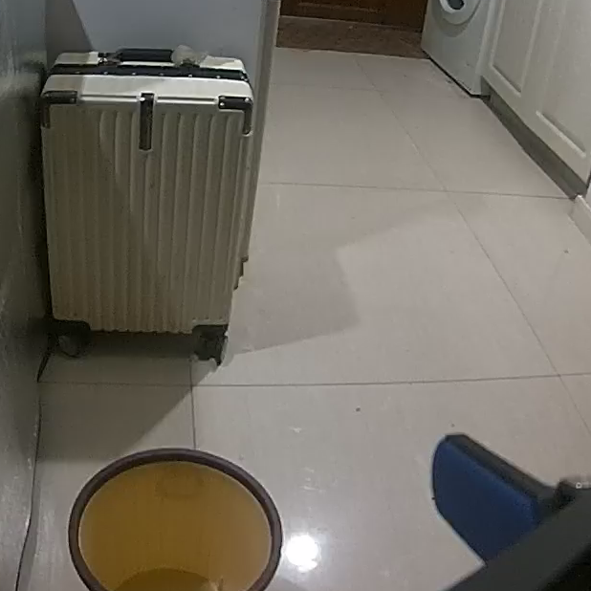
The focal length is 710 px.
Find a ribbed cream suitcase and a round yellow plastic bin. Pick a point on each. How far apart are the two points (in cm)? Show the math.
Ribbed cream suitcase: pixel (146, 138), depth ~ 113.5 cm
Round yellow plastic bin: pixel (173, 536), depth ~ 96.4 cm
Difference in the image plane ~ 59.3 cm
Depth difference = 113.5 - 96.4 = 17.1 cm
Straight-line distance = sqrt(difference in the image plane**2 + depth difference**2) = sqrt(59.3**2 + 17.1**2) = 61.7 cm
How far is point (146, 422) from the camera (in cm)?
126.6
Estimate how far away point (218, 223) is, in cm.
124.0
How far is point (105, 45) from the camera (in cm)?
126.8
